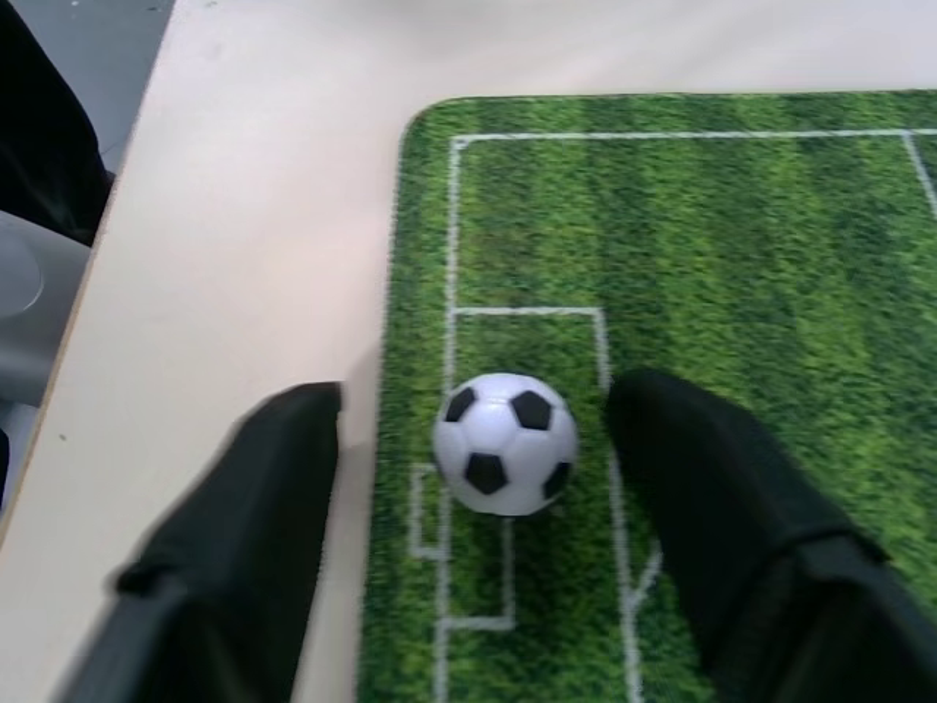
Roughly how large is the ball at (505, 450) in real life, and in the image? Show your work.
Actual size ~ 2.2 cm
Opposite edges: (505, 372), (505, 516)
Size in the image = 516 - 372 = 144 px
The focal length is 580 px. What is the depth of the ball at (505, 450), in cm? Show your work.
Distance = focal length * actual size / size in the image = 580 * 2.2 / 144 = 8.9 cm
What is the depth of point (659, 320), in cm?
11.2
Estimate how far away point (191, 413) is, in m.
0.109
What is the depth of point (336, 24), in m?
0.159
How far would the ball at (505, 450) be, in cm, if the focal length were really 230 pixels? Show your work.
Distance = focal length * actual size / size in the image = 230 * 2.2 / 144 = 3.5 cm
